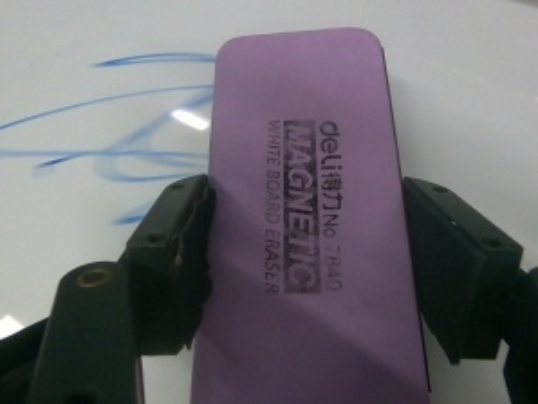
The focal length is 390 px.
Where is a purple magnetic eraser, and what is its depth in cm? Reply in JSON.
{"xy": [309, 338], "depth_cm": 7.7}
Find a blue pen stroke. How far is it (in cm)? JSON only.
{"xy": [134, 146], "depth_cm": 14.4}
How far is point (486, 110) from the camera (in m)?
0.14
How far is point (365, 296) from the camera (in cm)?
7.9
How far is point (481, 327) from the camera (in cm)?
6.6
